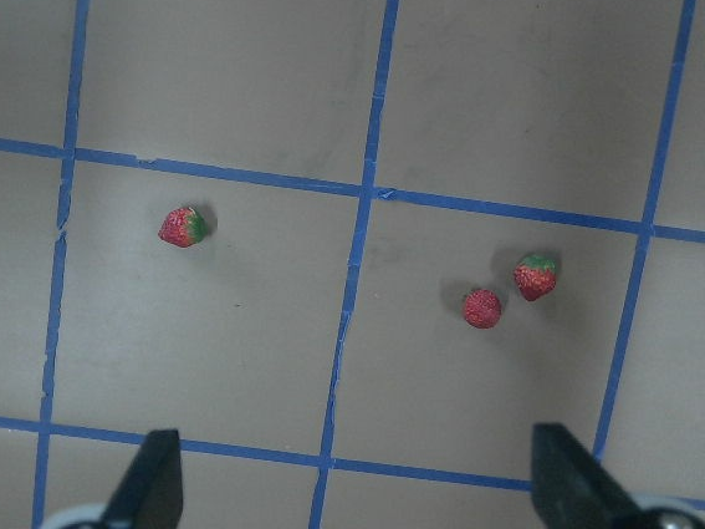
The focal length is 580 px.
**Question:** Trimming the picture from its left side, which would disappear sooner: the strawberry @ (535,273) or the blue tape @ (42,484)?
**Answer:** The blue tape.

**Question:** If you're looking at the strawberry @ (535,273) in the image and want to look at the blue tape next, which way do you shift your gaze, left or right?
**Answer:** Left.

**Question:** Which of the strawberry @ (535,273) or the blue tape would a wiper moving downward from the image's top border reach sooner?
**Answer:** The strawberry.

